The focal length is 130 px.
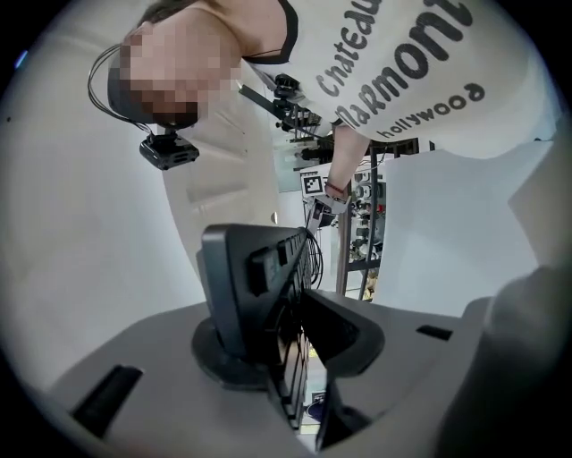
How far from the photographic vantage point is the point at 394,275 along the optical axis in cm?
62.1

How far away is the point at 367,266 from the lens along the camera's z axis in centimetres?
93.1

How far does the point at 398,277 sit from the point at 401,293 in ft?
0.294

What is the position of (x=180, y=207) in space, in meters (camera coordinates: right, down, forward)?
(-0.860, -0.157, 0.951)

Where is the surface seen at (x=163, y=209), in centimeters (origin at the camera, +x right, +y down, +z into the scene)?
(-94.9, -13.5, 83.9)

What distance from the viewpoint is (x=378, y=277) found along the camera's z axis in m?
0.794

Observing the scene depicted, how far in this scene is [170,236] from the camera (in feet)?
3.020

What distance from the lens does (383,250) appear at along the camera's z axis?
2.392ft

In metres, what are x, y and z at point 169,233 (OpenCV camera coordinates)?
(-0.945, 0.049, 0.907)

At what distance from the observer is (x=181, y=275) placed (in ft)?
3.571

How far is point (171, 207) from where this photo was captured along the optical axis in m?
0.847

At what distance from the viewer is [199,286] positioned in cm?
109.2

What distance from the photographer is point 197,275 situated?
1059mm
